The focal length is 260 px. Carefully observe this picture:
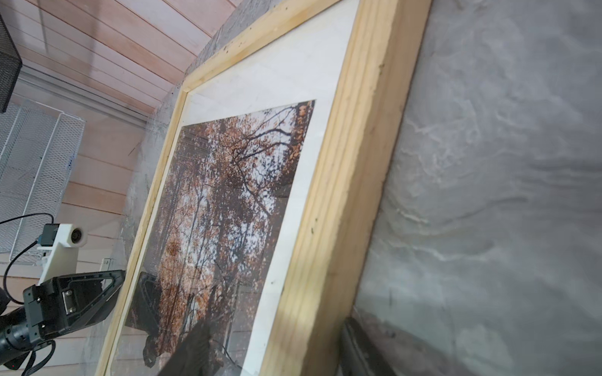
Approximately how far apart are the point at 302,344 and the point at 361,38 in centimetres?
11.4

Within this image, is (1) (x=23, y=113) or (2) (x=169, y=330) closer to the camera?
(2) (x=169, y=330)

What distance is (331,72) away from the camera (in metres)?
0.133

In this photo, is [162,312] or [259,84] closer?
[259,84]

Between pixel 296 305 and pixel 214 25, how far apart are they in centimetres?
38.3

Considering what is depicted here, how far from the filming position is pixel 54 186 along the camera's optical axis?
22.85 inches

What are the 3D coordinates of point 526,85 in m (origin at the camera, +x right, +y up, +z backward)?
(0.064, 0.028, -0.081)

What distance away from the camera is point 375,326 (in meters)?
0.093

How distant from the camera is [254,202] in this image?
15.6 cm

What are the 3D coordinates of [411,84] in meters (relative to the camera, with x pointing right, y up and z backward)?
(0.044, 0.039, -0.108)

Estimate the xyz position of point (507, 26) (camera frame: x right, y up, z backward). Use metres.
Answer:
(0.065, 0.048, -0.089)

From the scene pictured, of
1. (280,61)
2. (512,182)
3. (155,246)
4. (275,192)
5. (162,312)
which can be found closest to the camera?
(512,182)

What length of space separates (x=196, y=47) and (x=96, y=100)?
452 millimetres

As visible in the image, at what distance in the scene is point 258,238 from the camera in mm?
144

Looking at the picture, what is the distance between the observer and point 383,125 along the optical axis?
0.335 ft

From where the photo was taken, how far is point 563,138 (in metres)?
0.073

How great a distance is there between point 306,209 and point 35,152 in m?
0.805

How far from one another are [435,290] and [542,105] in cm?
5.7

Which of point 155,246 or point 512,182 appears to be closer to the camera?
point 512,182

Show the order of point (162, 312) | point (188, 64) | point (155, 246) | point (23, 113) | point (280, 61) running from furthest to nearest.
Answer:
point (23, 113), point (188, 64), point (155, 246), point (162, 312), point (280, 61)

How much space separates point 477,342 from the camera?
7.4cm

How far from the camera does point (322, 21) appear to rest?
0.150 m

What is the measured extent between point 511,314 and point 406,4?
0.338ft
